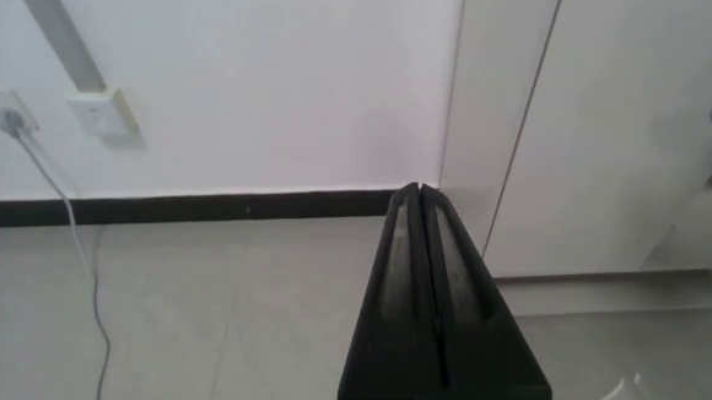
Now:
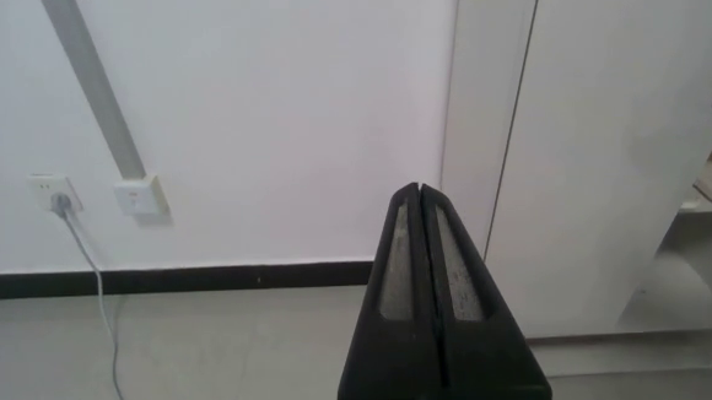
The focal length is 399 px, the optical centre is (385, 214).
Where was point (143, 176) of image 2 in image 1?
[102, 88]
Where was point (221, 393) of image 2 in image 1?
[209, 329]
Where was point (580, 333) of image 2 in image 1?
[600, 270]
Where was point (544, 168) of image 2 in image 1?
[589, 69]
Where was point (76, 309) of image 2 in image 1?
[50, 241]
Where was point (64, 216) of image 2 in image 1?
[17, 136]
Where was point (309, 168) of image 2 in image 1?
[298, 80]
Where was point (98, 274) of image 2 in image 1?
[68, 202]
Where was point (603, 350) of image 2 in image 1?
[619, 288]
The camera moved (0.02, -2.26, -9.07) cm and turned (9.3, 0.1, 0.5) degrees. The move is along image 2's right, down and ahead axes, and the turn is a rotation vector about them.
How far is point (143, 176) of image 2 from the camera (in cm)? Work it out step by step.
Match in image 1: (102, 88)
Lens distortion: small
Without the rotation = (102, 88) rotated by (-9.3, -0.1, -0.5) degrees = (110, 159)
Shift in x = 110 - 143 = -33 px
Pixels from centre = 110 - 385 = -275 px
Depth = (focal length * move right - pixels from centre * move ahead) / shift = (399 * 0.02 - (-275) * (-9.07)) / (-33) = (7.98 - 2494.25) / (-33) = -2486.27 / (-33) = 75.3 cm
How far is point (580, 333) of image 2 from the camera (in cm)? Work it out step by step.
Match in image 1: (600, 270)
Lens distortion: small
Without the rotation = (600, 270) rotated by (-9.3, -0.1, -0.5) degrees = (608, 336)
Shift in x = 608 - 580 = 28 px
Pixels from centre = 608 - 385 = 223 px
Depth = (focal length * move right - pixels from centre * move ahead) / shift = (399 * 0.02 - 223 * (-9.07)) / 28 = (7.98 - (-2022.61)) / 28 = 2030.59 / 28 = 72.5 cm
